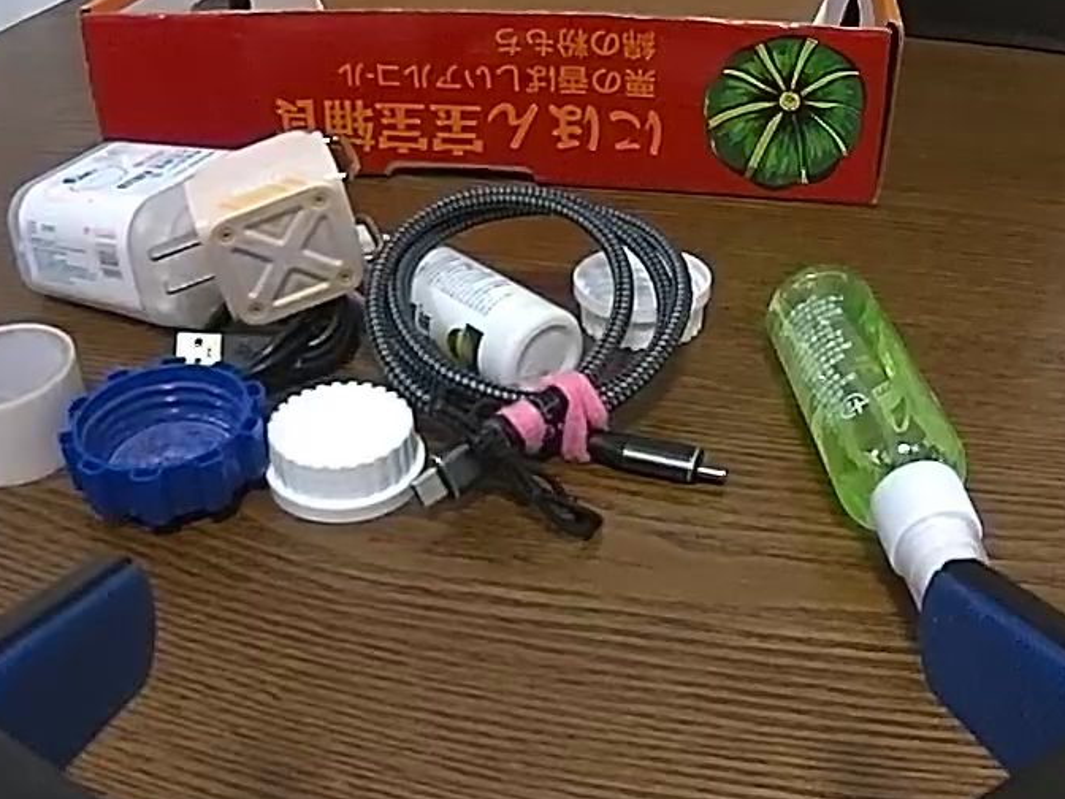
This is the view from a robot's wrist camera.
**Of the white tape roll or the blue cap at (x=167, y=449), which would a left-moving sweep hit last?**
the white tape roll

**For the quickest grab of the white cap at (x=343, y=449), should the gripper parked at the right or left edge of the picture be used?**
left

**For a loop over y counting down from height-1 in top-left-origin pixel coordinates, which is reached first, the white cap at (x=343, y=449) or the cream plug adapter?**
the white cap

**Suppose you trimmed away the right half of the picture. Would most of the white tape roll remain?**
yes

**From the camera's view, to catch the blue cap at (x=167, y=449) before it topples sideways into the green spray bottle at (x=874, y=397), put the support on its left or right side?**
right

